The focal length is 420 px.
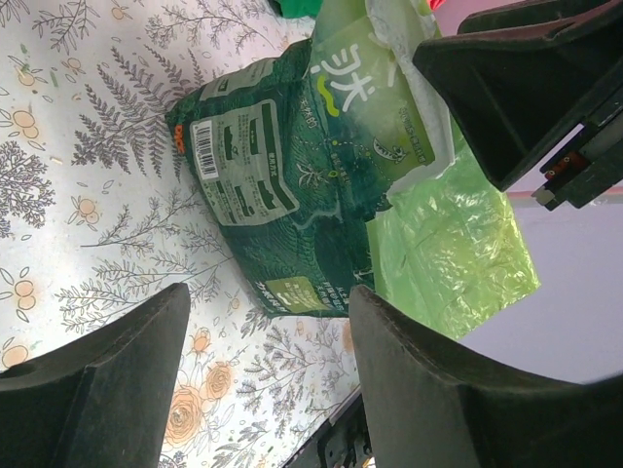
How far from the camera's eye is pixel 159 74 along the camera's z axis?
305 mm

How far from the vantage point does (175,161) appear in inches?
12.32

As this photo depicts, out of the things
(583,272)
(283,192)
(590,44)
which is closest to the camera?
(590,44)

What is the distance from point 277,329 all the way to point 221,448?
0.115m

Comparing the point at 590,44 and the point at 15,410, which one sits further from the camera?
the point at 590,44

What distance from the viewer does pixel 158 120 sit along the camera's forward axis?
0.302m

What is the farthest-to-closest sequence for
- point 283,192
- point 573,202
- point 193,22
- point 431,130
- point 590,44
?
point 193,22 > point 283,192 > point 431,130 > point 573,202 > point 590,44

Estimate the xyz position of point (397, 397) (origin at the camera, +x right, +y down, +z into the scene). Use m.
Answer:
(0.020, 0.037, 0.097)

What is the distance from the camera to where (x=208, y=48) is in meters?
0.351

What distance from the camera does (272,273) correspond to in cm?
32.0

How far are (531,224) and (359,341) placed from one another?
62.1 cm

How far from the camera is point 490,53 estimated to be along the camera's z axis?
0.173 m

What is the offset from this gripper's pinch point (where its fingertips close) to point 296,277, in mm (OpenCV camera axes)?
(3, 12, 163)

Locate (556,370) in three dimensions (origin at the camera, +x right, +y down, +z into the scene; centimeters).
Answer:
(38.7, 21.6, 69.2)

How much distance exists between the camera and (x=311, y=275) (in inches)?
11.99

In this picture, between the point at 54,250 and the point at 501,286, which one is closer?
the point at 54,250

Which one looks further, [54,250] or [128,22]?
[128,22]

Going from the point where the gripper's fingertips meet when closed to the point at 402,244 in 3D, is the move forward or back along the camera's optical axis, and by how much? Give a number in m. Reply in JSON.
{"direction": "forward", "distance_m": 0.096}

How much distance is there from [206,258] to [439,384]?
0.914ft

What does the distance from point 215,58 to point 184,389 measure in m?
0.273

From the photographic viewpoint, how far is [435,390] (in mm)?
75

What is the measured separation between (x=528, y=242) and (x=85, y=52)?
0.647 metres

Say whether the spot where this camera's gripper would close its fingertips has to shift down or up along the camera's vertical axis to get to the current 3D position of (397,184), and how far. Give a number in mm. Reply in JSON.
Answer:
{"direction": "up", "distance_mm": 48}

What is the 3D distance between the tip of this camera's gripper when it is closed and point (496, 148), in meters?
0.120

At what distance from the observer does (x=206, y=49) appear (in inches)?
13.74

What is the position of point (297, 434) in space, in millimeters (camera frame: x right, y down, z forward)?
(-15, 199, 412)

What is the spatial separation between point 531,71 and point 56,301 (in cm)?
26.0
